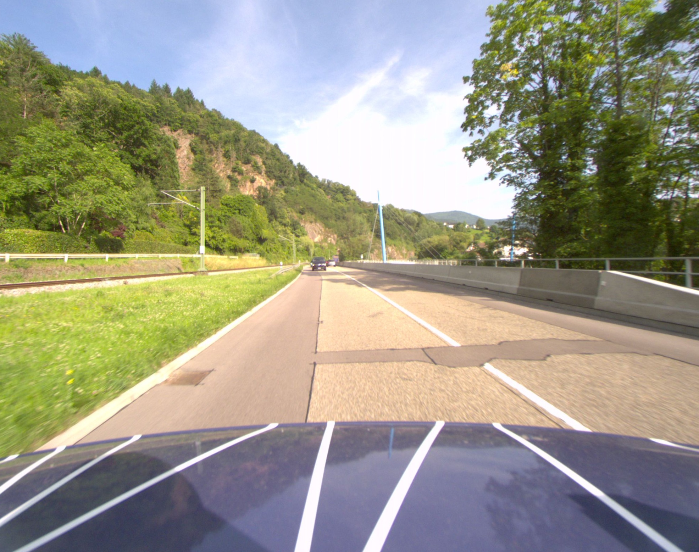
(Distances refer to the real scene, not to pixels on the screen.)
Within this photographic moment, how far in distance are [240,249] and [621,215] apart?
6487cm

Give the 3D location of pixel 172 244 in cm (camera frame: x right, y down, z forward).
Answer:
(-2369, -418, 4148)

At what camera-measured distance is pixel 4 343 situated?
5.35 m

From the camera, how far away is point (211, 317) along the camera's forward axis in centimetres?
835

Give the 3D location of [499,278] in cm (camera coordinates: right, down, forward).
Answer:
(543, 9, 1219)

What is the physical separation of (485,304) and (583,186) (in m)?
11.6

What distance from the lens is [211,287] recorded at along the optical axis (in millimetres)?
16774

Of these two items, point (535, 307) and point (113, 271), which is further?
point (113, 271)

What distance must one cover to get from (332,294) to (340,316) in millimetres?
5341

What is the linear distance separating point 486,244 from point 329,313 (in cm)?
2263

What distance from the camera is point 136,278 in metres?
22.3

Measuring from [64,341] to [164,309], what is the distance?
12.8 feet

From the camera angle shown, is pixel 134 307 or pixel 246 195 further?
pixel 246 195

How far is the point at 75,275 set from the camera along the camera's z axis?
2123 cm

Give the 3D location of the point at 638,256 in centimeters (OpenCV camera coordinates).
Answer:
(1020, -70, 1207)

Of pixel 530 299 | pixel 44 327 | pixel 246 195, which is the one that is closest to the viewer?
pixel 44 327

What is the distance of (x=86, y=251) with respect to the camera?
2720 cm

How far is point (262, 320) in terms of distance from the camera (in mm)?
9142

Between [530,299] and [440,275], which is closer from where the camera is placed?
[530,299]

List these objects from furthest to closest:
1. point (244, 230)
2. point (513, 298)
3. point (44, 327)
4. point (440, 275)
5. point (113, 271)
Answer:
point (244, 230) > point (113, 271) > point (440, 275) > point (513, 298) > point (44, 327)

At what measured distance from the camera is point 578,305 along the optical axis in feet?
27.5

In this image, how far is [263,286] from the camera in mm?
17042

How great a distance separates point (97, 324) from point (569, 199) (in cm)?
2102
